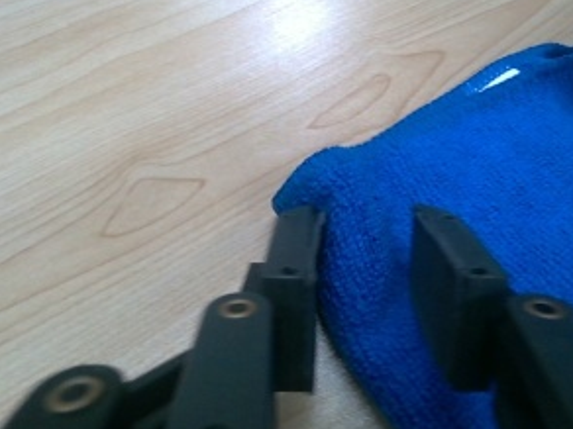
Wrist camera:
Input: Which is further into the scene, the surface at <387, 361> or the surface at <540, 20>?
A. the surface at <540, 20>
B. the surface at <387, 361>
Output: A. the surface at <540, 20>
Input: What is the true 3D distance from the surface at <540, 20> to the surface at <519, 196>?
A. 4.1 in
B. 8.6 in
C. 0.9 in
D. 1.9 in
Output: A. 4.1 in
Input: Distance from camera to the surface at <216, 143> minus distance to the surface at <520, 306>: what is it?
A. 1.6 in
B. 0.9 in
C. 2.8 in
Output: C. 2.8 in
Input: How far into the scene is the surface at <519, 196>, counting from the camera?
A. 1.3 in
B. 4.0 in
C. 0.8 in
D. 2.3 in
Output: B. 4.0 in
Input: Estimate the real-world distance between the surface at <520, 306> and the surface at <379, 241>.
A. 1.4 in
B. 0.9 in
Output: A. 1.4 in
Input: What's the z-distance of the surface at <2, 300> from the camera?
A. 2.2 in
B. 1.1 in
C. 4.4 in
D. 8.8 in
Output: C. 4.4 in
